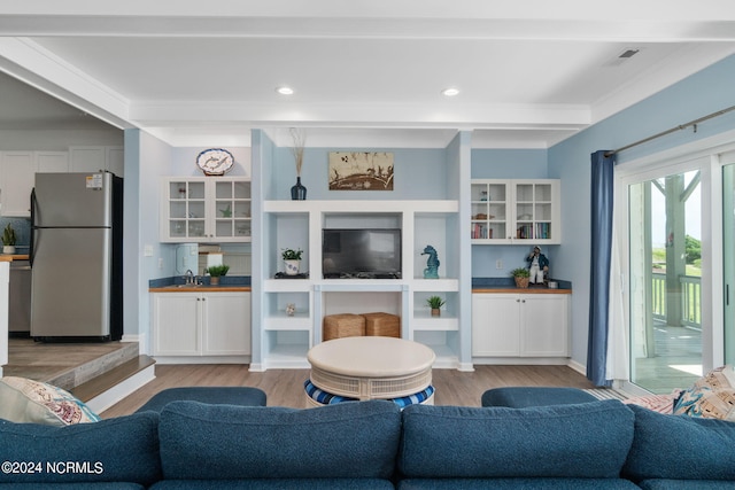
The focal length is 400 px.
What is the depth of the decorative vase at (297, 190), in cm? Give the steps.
Edges: (298, 176), (298, 200)
Real span: about 26.3 cm
Apparent span = 200 - 176 = 24 px
Distance = focal length * real span / apparent span = 400 * 26.3 / 24 = 438.3 cm
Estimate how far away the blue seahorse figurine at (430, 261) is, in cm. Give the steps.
Edges: (429, 244), (432, 278)
Real span: about 38.7 cm
Apparent span = sqrt((432 - 429)^2 + (278 - 244)^2) = 34 px
Distance = focal length * real span / apparent span = 400 * 38.7 / 34 = 455.3 cm
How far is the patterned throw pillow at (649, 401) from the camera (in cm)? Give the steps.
Edges: (623, 401), (682, 391)
Real span: about 25.6 cm
Apparent span = sqrt((682 - 623)^2 + (401 - 391)^2) = 60 px
Distance = focal length * real span / apparent span = 400 * 25.6 / 60 = 170.7 cm
